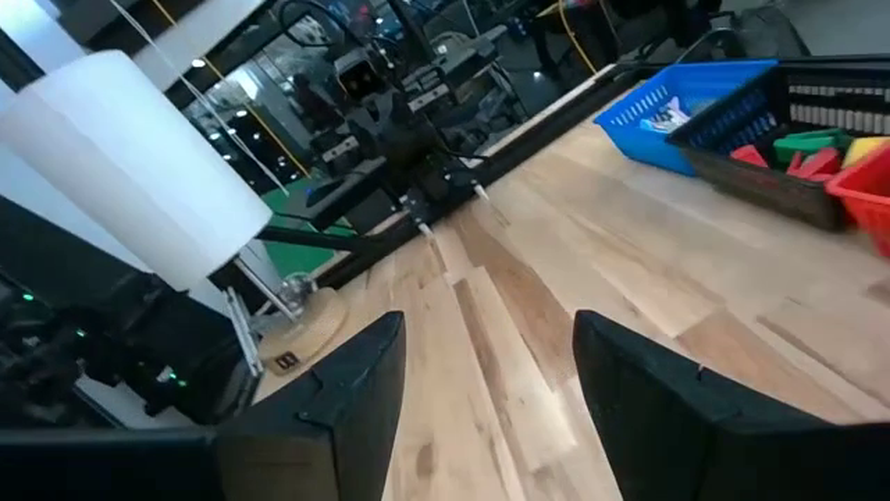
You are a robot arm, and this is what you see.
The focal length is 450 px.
<question>Could you work out how far sideways the hand must move to line up with the black basket seen at (801,98)?</question>
<answer>27.6 cm to the right</answer>
<question>Describe the move, relative to the hand, that would put the fingertips at the red basket seen at (860,185).</question>
<answer>21.5 cm to the right, 0.3 cm up and 14.7 cm forward</answer>
<question>How far forward must the end effector still travel before its fingertips draw level with the black basket seen at (801,98)?</question>
<answer>~28.9 cm</answer>
